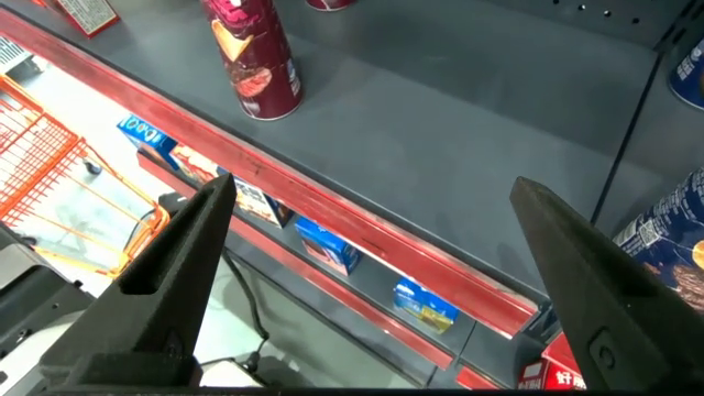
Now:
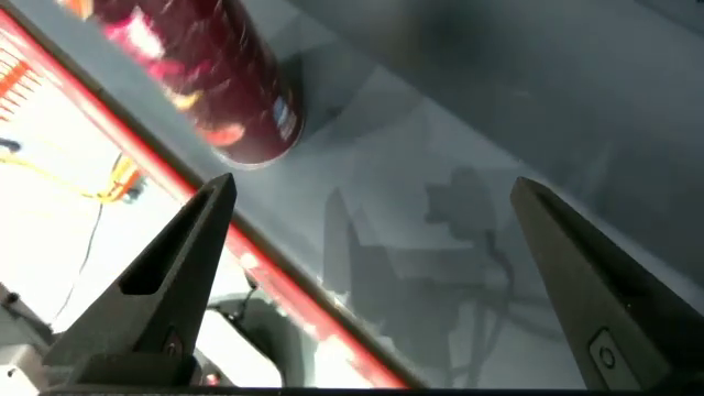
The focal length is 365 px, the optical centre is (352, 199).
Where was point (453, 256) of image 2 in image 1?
[413, 153]
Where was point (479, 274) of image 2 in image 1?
[432, 160]
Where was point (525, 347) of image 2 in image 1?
[470, 198]
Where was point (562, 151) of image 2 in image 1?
[476, 85]
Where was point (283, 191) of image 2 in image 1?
[292, 133]
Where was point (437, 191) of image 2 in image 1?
[396, 118]
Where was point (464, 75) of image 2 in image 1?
[405, 53]
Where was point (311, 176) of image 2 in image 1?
[310, 122]
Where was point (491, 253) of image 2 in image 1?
[438, 148]
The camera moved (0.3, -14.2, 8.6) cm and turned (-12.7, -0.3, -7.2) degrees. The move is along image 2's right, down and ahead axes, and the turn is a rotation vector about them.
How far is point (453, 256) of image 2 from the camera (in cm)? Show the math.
Same point in image 1: (413, 153)
Lens distortion: small
Without the rotation = (413, 153) rotated by (12.7, 0.3, 7.2) degrees = (429, 76)
Disparity in y = 76 - 256 = -180 px
Pixels from centre = 76 - 199 = -123 px
Depth = (focal length × move down - pixels from centre × move ahead) / disparity = (365 × (-14.2) - (-123) × 8.6) / (-180) = (-5183 - (-1057.8)) / (-180) = -4125.2 / (-180) = 22.9 cm
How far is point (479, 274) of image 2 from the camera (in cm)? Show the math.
Same point in image 1: (432, 160)
Lens distortion: small
Without the rotation = (432, 160) rotated by (12.7, 0.3, 7.2) degrees = (448, 86)
Disparity in y = 86 - 274 = -188 px
Pixels from centre = 86 - 199 = -113 px
Depth = (focal length × move down - pixels from centre × move ahead) / disparity = (365 × (-14.2) - (-113) × 8.6) / (-188) = (-5183 - (-971.8)) / (-188) = -4211.2 / (-188) = 22.4 cm
